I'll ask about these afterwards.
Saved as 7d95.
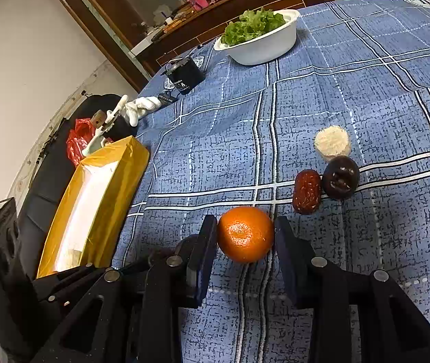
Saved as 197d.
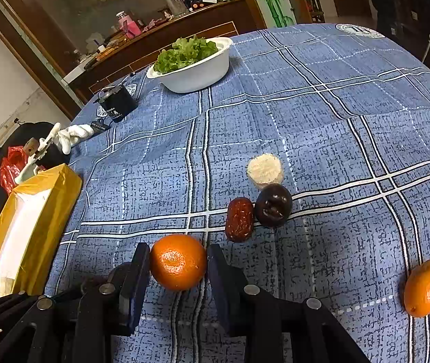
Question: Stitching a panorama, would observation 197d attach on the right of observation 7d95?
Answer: Yes.

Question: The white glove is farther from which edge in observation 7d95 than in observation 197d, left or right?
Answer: Left.

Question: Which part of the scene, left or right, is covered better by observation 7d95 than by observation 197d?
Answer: Left.

